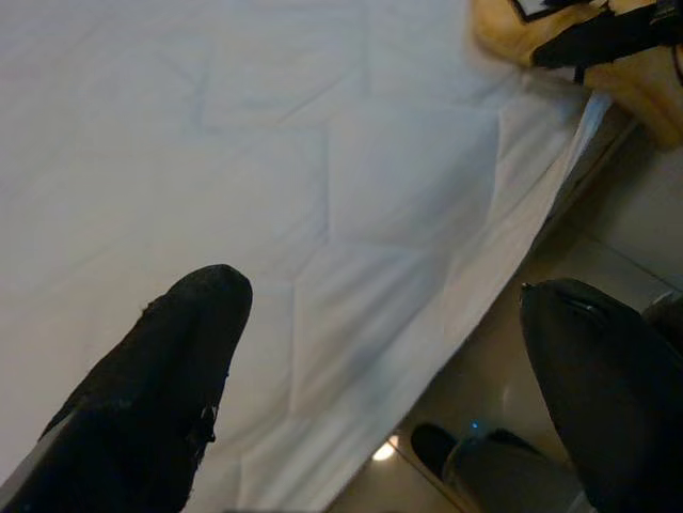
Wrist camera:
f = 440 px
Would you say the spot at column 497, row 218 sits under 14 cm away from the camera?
no

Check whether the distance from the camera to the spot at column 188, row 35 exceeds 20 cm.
yes

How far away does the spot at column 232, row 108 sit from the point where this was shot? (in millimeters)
~314 mm

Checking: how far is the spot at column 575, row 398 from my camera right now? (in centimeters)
~7.8 cm

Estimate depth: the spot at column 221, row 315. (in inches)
~3.4 in

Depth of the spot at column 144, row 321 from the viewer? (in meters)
~0.076 m

